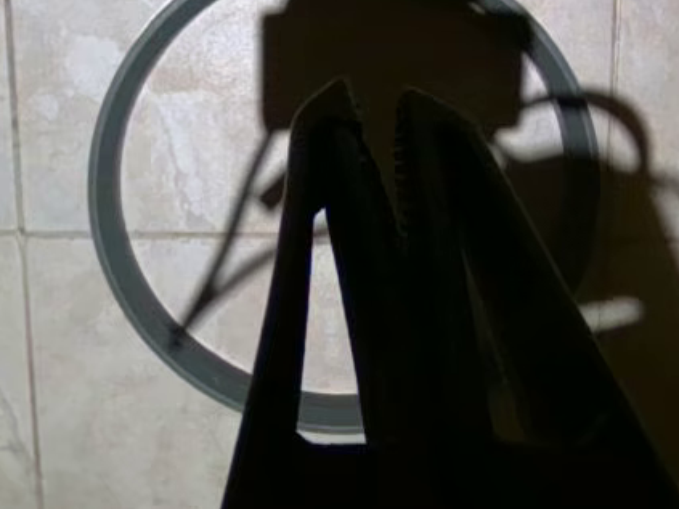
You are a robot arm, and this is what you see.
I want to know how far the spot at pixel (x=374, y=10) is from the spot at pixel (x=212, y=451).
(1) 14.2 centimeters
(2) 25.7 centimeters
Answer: 2
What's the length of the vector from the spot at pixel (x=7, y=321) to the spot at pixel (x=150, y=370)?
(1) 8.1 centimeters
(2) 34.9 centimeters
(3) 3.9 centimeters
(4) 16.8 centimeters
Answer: 1
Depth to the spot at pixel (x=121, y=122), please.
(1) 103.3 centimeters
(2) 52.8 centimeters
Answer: 2
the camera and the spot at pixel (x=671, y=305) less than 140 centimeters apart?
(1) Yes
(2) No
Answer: 1
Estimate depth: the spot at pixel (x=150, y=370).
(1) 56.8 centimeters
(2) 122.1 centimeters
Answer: 1
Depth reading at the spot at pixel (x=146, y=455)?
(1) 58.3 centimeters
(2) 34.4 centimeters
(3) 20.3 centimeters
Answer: 1
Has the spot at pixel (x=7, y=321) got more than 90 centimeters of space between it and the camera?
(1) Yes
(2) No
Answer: 2
